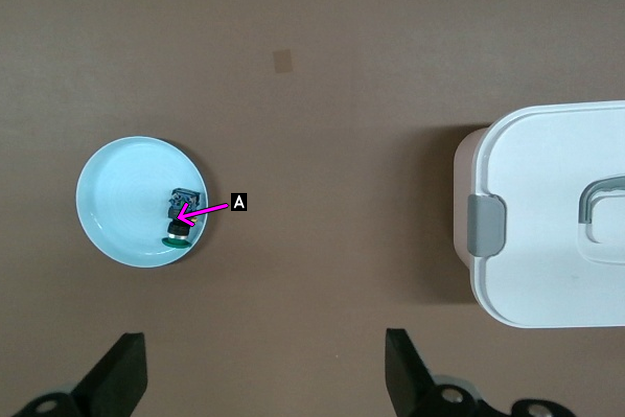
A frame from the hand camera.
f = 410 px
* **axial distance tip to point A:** 38 cm.
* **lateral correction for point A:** Left.
